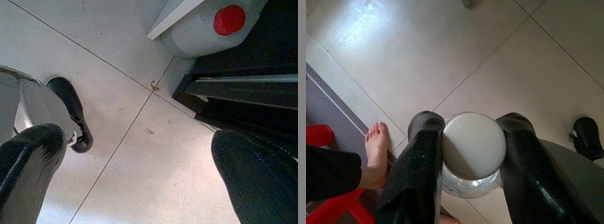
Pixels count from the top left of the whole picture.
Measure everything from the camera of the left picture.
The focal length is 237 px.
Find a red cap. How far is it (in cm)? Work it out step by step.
Location: (229, 20)
Edges: (223, 8), (235, 32)
Apparent size = √((235 - 223)² + (32 - 8)²) = 27 px
Actual size ≈ 4.5 cm
Depth = focal length · actual size / apparent size = 237 · 4.5 / 27 = 39.5 cm
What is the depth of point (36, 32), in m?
0.573
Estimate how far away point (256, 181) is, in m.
0.074
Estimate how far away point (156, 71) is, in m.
0.611
